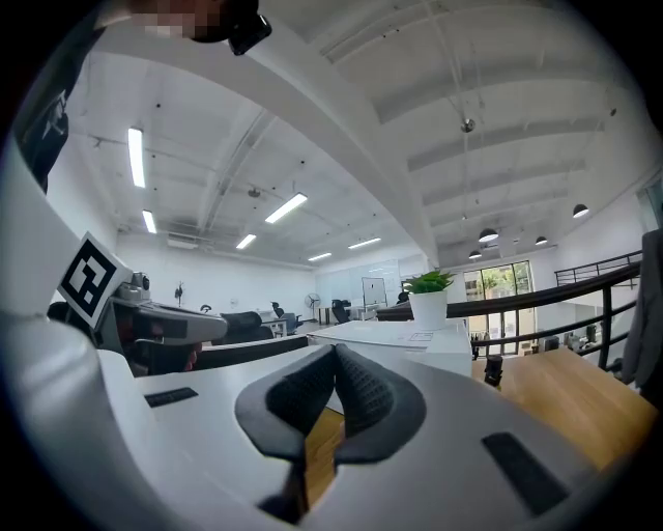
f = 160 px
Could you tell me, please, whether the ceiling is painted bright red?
No, it's white.
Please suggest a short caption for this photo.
Gripper's view of a bright office
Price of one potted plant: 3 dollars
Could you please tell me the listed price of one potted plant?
3 dollars
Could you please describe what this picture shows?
A wide-angle view from a gripper with dark jaws shows a bright white office with desks, chairs, ceiling lights, a green plant in a white pot and a dark railing.
i need the depth for the point at (400, 337)
In meters, please. Tell me briefly.
0.36 m.
